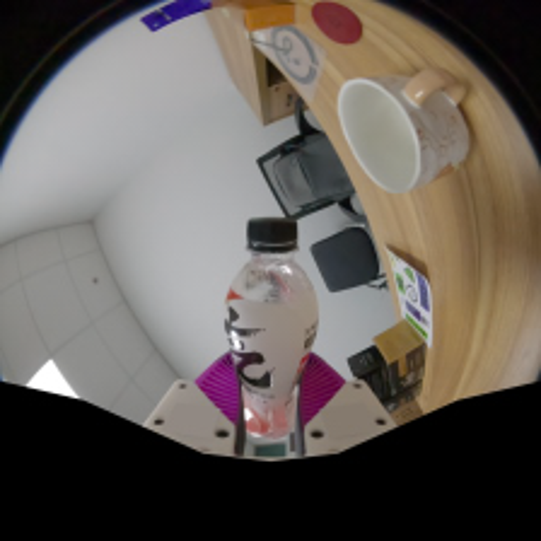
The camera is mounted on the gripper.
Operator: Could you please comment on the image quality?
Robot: The image is evenly lit but slightly soft, with strong fisheye distortion and black edges.
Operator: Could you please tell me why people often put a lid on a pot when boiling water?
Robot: A lid traps heat, so the water boils faster and uses less energy.
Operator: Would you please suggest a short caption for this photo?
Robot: Gripper holding a bottle beside a table
Operator: Determine whether the cream mug at (x=387, y=126) is positioned at a distance of less than 300 mm from the camera. Answer yes or no.
Robot: yes
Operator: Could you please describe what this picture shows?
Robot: A gripper holds a plastic bottle with a black cap in a room with a wooden table, a mug, dark chairs and pale walls, all seen through a fisheye lens.
